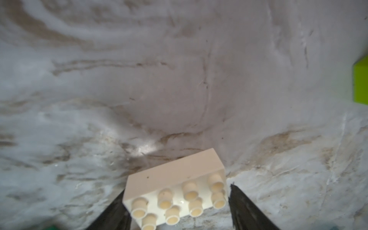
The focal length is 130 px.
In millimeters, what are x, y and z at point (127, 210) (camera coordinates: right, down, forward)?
(-32, 51, 78)

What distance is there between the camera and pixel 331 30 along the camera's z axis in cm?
7.5

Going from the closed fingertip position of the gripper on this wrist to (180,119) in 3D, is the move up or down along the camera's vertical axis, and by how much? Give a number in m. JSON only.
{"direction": "up", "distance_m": 0.050}

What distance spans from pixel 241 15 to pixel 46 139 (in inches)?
4.85

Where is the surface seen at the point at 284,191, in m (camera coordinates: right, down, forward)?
(0.106, 0.070, 0.134)

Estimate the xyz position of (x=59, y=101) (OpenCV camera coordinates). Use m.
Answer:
(-0.064, -0.009, 0.067)

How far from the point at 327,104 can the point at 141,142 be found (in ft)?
0.452

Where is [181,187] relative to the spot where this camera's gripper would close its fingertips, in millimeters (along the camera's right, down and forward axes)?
(0, -14, -22)

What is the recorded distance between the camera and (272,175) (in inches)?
4.71

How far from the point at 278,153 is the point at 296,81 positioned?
5.6cm

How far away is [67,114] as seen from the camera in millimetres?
70

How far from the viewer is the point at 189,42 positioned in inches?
2.60

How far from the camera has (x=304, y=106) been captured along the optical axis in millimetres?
94

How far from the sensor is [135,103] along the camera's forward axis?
74mm

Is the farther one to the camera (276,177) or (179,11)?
(276,177)

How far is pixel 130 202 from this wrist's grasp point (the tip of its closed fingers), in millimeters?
37

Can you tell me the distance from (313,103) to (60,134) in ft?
0.550

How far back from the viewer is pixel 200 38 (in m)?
0.066

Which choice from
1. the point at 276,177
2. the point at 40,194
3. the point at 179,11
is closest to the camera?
the point at 179,11

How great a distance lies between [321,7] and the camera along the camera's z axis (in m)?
0.070

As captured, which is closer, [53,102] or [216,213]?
[53,102]

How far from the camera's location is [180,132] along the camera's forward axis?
0.283 feet

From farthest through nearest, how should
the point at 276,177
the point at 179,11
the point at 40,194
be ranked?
1. the point at 276,177
2. the point at 40,194
3. the point at 179,11

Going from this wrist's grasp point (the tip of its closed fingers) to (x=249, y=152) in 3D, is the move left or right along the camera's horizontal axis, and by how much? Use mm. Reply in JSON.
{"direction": "right", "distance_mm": 54}

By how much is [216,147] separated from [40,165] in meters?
0.114

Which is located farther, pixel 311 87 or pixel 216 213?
pixel 216 213
